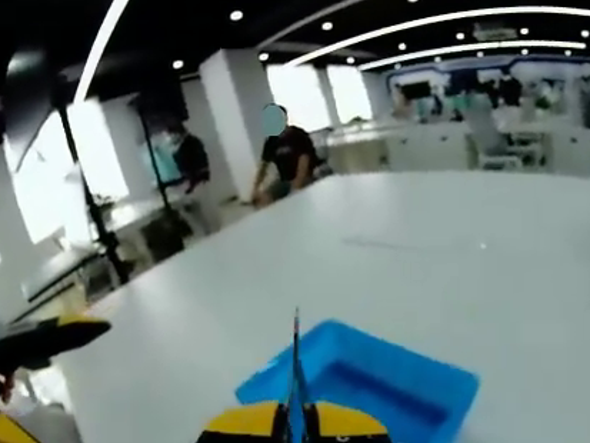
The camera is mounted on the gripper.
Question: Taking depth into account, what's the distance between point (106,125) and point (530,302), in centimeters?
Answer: 461

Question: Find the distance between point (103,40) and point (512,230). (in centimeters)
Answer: 298

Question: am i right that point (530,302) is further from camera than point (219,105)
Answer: No

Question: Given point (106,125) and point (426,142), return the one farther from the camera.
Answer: point (106,125)

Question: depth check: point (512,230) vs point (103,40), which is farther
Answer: point (103,40)

